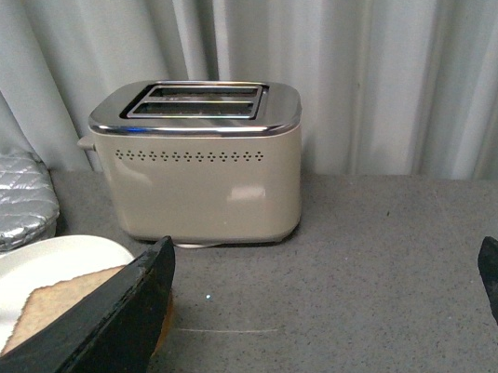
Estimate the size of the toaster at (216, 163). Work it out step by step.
True size ≈ 23.5 cm
Edge pixels: (100, 163), (300, 163)
Size in pixels = 300 − 100 = 200 px
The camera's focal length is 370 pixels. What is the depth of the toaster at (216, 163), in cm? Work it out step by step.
Depth = focal length × true size ÷ size in pixels = 370 × 23.5 ÷ 200 = 43.5 cm
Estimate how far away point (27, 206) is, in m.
0.508
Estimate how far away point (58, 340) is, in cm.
6.3
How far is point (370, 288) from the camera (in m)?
0.436
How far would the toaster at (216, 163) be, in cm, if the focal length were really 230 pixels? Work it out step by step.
Depth = focal length × true size ÷ size in pixels = 230 × 23.5 ÷ 200 = 27.0 cm
